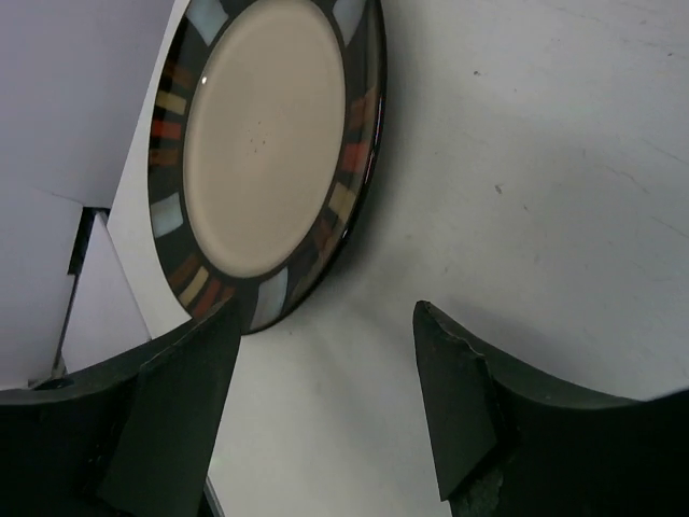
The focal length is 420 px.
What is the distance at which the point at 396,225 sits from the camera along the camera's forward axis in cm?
18.6

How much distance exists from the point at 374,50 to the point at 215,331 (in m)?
0.122

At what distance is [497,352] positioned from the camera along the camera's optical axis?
3.84 inches

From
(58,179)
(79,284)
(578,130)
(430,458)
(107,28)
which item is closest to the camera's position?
(578,130)

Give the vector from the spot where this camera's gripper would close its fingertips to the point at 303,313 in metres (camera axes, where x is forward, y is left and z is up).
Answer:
(0.078, 0.016, -0.010)

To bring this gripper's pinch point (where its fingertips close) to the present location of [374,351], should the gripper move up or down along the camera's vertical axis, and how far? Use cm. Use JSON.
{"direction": "down", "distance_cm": 2.3}

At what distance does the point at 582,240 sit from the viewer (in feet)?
0.442

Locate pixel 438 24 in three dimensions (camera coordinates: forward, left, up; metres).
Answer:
(0.173, -0.039, 0.100)

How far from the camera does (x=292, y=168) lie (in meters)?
0.223

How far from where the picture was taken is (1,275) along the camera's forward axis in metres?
0.467

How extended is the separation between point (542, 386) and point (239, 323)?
0.103 m

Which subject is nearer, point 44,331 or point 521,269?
point 521,269

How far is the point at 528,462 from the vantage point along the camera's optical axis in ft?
0.196

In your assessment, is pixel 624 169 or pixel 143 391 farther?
pixel 624 169

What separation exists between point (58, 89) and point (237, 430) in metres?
0.350

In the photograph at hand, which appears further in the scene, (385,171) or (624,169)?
(385,171)

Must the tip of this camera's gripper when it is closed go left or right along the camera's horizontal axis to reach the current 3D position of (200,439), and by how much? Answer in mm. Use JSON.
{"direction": "left", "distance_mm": 31}

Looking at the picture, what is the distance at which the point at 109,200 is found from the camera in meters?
0.483

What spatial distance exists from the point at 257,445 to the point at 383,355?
11.7 cm

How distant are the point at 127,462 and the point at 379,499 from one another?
0.476 feet

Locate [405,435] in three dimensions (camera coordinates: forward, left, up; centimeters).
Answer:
(18.0, -2.6, -7.3)

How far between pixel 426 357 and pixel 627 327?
6.0cm

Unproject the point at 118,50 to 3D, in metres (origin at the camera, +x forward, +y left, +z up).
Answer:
(0.389, 0.211, 0.201)

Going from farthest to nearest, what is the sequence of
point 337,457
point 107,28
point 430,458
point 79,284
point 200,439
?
point 79,284 → point 107,28 → point 337,457 → point 430,458 → point 200,439

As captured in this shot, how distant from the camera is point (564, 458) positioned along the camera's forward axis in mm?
54

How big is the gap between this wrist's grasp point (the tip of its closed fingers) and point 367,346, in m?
0.054

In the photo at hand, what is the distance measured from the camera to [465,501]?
9.0 cm
